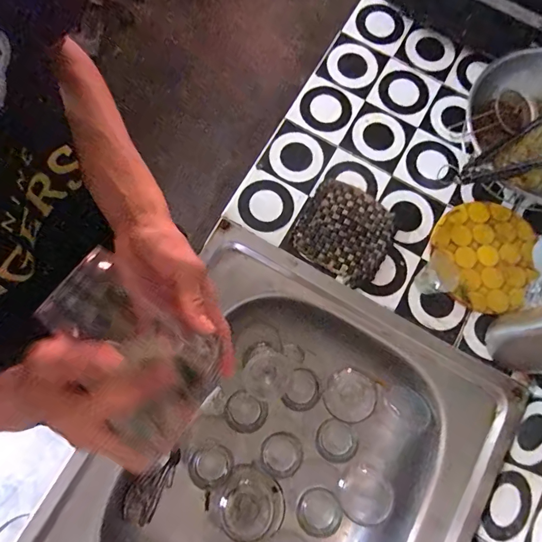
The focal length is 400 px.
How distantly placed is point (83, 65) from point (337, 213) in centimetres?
38.6

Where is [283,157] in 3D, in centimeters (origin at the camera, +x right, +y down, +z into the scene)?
(1.9, -18.1, 64.3)

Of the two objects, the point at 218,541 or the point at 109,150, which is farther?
the point at 218,541

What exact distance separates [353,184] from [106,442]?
505 millimetres

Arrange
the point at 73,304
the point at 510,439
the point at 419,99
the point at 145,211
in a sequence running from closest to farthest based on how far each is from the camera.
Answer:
1. the point at 73,304
2. the point at 145,211
3. the point at 510,439
4. the point at 419,99

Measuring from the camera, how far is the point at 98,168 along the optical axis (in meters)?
0.36

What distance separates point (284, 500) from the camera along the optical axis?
63.2cm

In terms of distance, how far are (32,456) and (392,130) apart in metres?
1.37

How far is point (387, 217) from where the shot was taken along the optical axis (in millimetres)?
627

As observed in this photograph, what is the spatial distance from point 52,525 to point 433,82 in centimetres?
87.9

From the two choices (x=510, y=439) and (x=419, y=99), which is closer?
(x=510, y=439)

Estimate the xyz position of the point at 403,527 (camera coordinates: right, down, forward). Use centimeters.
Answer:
(18.2, 35.3, 55.7)

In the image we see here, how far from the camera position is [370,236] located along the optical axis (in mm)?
619

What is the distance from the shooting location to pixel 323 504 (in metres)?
0.56

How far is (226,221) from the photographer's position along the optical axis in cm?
61.0

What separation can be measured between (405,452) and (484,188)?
16.33 inches

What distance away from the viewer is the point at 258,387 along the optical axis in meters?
0.55

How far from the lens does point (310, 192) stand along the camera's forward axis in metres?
0.64

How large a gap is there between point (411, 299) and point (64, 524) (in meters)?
0.57

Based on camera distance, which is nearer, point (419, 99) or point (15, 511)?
point (419, 99)

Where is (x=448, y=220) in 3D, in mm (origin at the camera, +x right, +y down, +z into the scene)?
(278, -79, 630)

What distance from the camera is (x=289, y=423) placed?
67.3 cm

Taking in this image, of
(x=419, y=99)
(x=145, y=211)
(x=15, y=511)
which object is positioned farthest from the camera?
(x=15, y=511)
